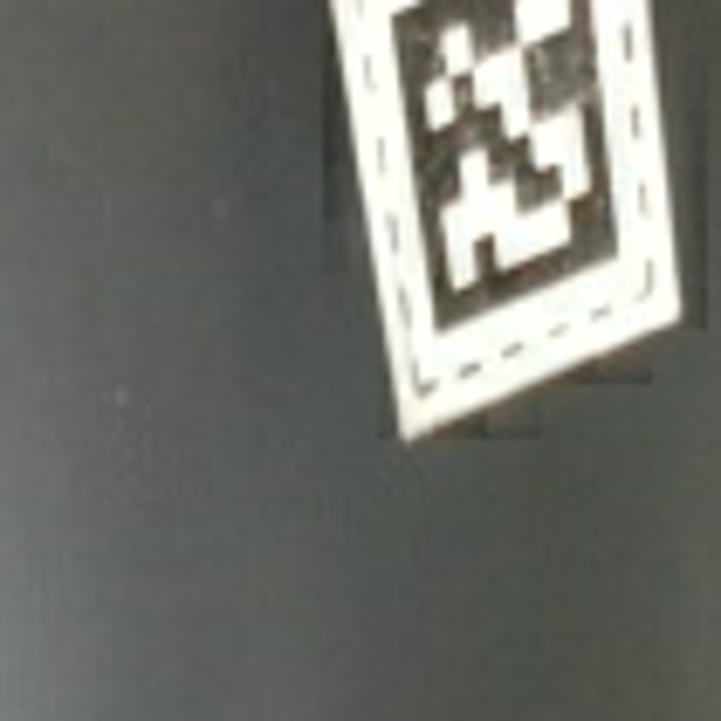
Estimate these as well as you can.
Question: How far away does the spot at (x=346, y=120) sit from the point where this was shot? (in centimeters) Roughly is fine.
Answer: Estimated at 14 centimeters.

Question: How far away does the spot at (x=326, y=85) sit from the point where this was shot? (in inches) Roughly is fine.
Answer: Close to 5 inches.

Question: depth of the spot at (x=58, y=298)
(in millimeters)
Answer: It's about 147 millimeters away.

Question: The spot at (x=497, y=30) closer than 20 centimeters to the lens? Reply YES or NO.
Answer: YES

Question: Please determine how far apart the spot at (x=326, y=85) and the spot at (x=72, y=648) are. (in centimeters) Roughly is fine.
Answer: Approximately 6 centimeters.

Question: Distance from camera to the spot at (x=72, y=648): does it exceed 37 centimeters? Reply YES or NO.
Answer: NO

